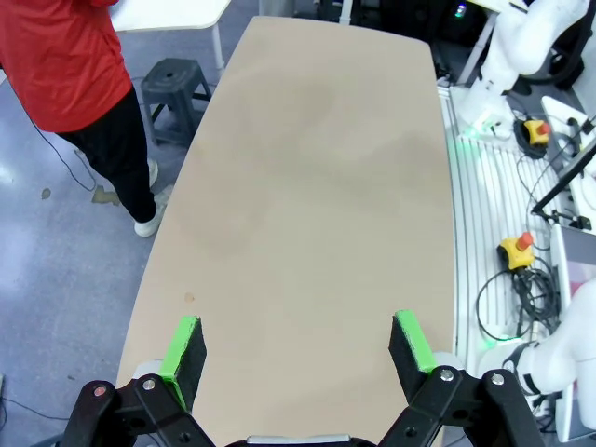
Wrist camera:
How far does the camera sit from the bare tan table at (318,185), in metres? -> 0.698
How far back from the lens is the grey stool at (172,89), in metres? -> 1.430
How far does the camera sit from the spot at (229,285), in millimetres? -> 603
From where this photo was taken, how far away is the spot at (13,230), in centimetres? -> 155.4
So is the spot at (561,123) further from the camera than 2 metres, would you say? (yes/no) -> No.
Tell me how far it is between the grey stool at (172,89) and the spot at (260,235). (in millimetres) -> 1151
